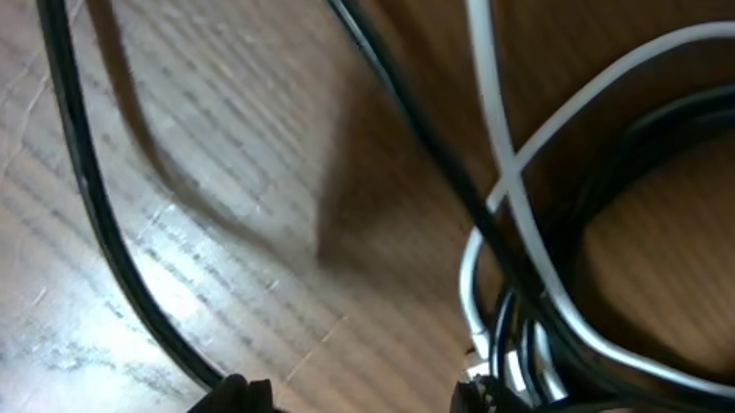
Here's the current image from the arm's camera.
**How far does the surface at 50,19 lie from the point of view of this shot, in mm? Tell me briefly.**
Roughly 98 millimeters.

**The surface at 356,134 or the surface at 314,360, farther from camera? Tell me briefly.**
Farther: the surface at 314,360

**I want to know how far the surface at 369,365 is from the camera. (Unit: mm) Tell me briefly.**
134 millimeters.

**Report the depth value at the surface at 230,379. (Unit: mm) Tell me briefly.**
Somewhere near 88 millimeters.

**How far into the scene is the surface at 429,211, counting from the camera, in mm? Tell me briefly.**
118 millimeters from the camera.

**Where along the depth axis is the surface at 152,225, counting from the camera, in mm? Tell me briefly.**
The depth is 116 millimeters.

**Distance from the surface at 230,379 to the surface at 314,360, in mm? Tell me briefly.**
roughly 47 millimeters

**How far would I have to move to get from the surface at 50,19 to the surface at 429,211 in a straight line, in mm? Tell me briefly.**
Around 87 millimeters, point to point.

